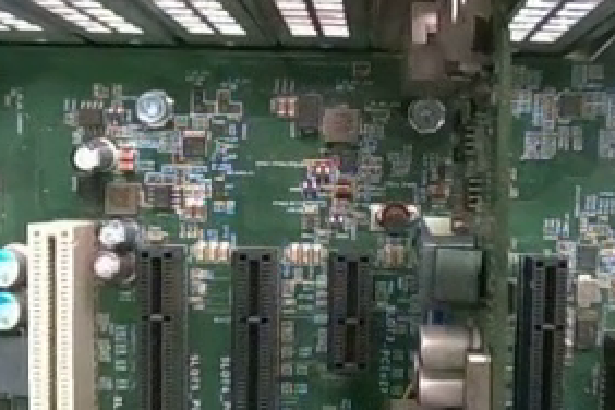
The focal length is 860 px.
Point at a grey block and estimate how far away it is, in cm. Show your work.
Position in the image: (1, 358)
Opposite edges: (1, 336), (1, 393)
Size in pixels = 393 - 336 = 57 px
Actual size: about 1.2 cm
Depth = focal length * actual size / size in pixels = 860 * 1.2 / 57 = 18.1 cm
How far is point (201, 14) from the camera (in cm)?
15.1
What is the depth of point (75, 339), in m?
0.178
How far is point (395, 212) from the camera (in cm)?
18.6
